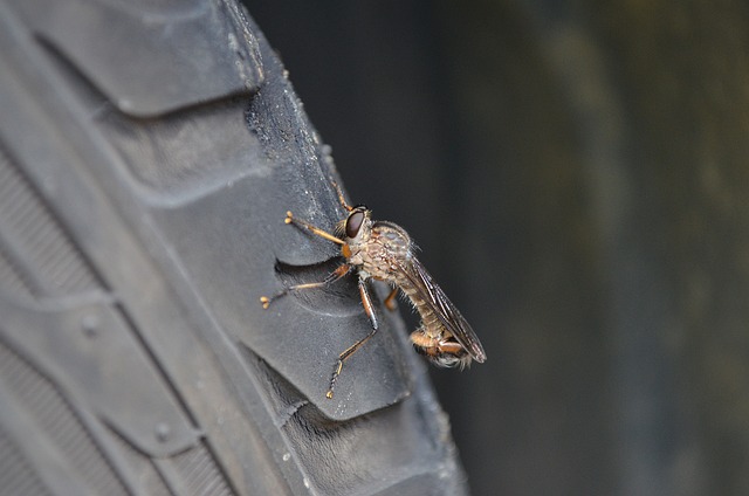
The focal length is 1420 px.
Q: What is the direct line distance between the robber fly seen at (403,276) and pixel (22,77)? Answer in a sentence.
A: The robber fly seen at (403,276) and pixel (22,77) sit about 4.7 centimeters from each other.
Q: Report the depth value at the robber fly. Answer in a sentence.
A: In this image, the depth of the robber fly is roughly 12.1 centimeters.
Q: How far is pixel (22,77) from where the picture was taken? Answer in a sentence.
A: Along the camera's viewing axis, pixel (22,77) is 8.2 centimeters out.
Q: What is the depth value of pixel (710,192)? Answer in a sentence.
A: Pixel (710,192) sits 11.6 centimeters from the camera.
